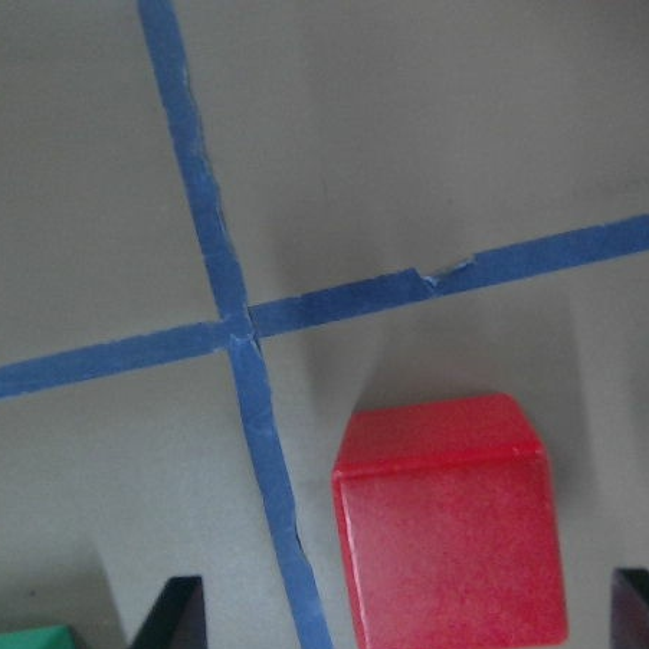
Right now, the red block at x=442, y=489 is 2.9 centimeters from the gripper tips.
